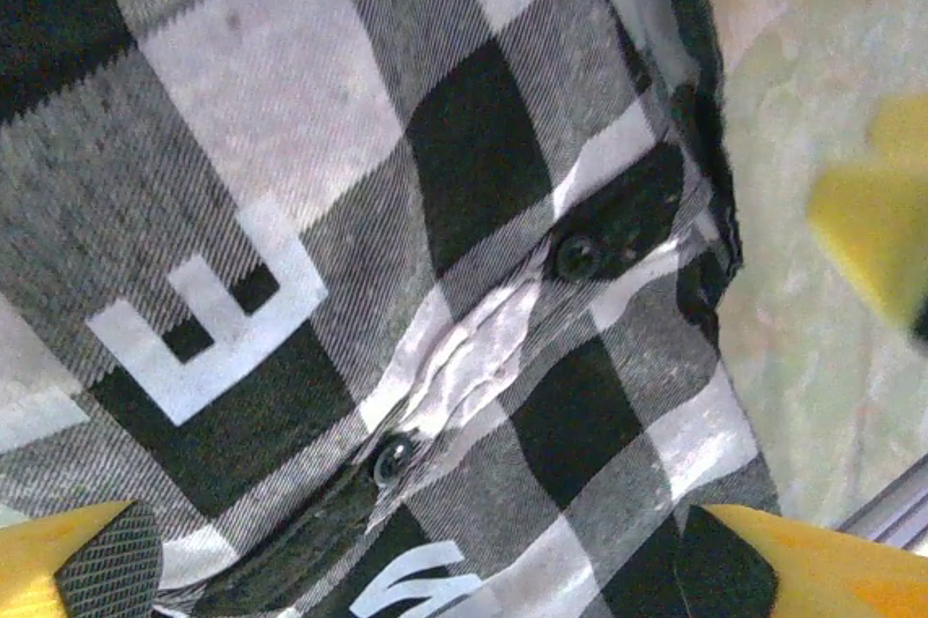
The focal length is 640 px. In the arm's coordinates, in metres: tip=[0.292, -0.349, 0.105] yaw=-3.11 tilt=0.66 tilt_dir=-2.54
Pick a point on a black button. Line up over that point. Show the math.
Black button: pixel (395, 454)
Going straight down, the gripper lands at: (311, 415)
Error right in the image ≈ 0.023 m
Error up in the image ≈ -0.017 m
Image right, in the arm's axes = (cos(yaw), sin(yaw)) = (cos(-3.11), sin(-3.11)) = (-1.000, -0.032)
Image up, in the arm's axes = (-sin(yaw), cos(yaw)) = (0.032, -1.000)
Move = error right × image right + error up × image up = 0.023 × (-1.000, -0.032) + (-0.017) × (0.032, -1.000) = (-0.024, 0.016) m
Target = tip + move = (0.292, -0.349) + (-0.024, 0.016) = (0.268, -0.333) m
Distance to move = √((-0.024)² + 0.016²) = 0.029 m
Lined up before the move (within 0.02 m)? 0.029 ≥ 0.02, so no
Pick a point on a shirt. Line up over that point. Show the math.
Shirt: pixel (316, 230)
Going straight down, the gripper lands at: (311, 415)
Error right in the image ≈ 0.000 m
Error up in the image ≈ 0.037 m
Image right, in the arm's axes = (cos(yaw), sin(yaw)) = (cos(-3.11), sin(-3.11)) = (-1.000, -0.032)
Image up, in the arm's axes = (-sin(yaw), cos(yaw)) = (0.032, -1.000)
Move = error right × image right + error up × image up = 0.000 × (-1.000, -0.032) + 0.037 × (0.032, -1.000) = (0.001, -0.037) m
Target = tip + move = (0.292, -0.349) + (0.001, -0.037) = (0.293, -0.386) m
Distance to move = √(0.001² + (-0.037)²) = 0.037 m
Lined up before the move (within 0.02 m)? 0.037 ≥ 0.02, so no
